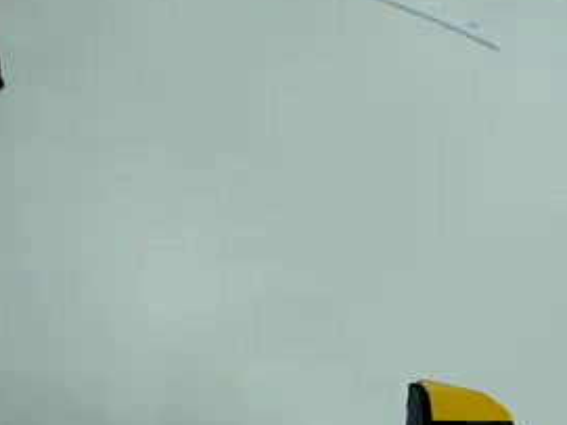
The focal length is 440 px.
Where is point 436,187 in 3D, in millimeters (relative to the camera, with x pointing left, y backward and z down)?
(-102, -280, -14)

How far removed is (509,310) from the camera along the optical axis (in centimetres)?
22.5

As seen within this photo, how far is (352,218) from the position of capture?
0.826 feet

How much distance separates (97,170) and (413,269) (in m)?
0.192

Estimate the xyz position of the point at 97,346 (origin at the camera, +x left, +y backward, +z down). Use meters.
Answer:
(0.080, -0.180, 0.062)

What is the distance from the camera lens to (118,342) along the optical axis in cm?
18.4

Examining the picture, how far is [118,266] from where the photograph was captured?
0.209 meters

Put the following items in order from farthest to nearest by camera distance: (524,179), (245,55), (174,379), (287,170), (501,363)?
1. (245,55)
2. (524,179)
3. (287,170)
4. (501,363)
5. (174,379)

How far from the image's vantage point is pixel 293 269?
0.225m

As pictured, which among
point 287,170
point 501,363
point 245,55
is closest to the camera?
point 501,363

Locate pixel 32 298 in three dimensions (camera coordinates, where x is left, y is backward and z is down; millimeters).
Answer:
(118, -187, 45)

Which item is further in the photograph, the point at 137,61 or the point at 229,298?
the point at 137,61

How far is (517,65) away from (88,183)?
442 mm

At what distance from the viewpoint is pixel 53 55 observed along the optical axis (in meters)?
0.329

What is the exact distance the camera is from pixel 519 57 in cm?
43.9

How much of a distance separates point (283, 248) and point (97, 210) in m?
0.104

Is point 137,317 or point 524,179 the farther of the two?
point 524,179

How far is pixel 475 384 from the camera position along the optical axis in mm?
195

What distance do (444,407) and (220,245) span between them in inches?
5.99

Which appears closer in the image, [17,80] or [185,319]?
[185,319]

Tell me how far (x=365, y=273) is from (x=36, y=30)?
1.223ft

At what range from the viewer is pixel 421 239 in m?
0.249

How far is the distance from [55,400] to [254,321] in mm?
96
